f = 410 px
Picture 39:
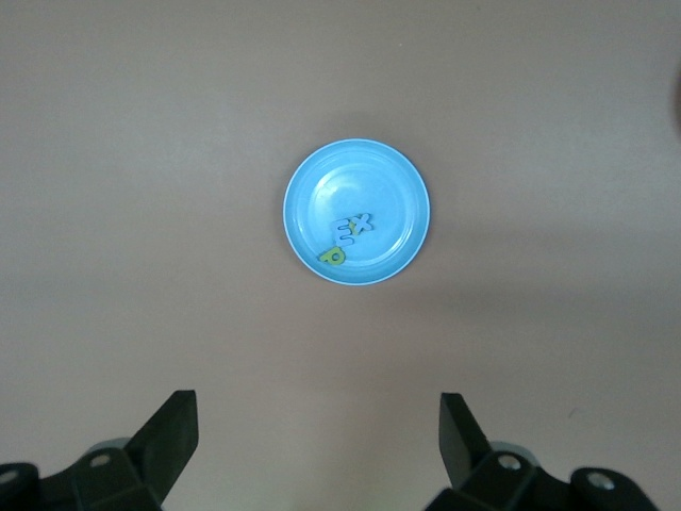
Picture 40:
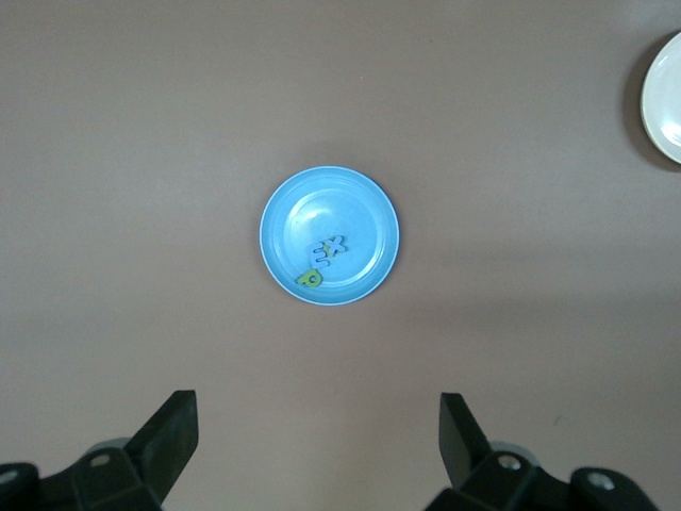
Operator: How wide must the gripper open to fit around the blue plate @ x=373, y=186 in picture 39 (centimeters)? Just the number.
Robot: 20.1
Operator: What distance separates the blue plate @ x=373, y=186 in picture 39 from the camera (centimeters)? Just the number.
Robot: 57.6
